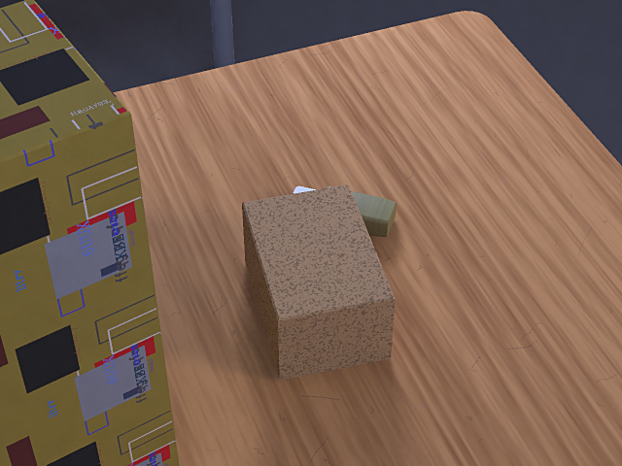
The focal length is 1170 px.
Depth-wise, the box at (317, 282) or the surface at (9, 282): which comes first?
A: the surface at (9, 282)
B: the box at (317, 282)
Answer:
A
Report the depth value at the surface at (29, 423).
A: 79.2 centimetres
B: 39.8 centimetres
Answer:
B
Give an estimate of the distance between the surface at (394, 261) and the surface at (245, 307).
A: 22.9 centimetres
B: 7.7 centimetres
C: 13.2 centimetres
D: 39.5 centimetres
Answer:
B
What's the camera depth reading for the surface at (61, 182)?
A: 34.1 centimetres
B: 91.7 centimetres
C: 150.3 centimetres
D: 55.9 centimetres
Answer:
A
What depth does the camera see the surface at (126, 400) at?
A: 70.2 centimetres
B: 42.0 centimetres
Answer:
B
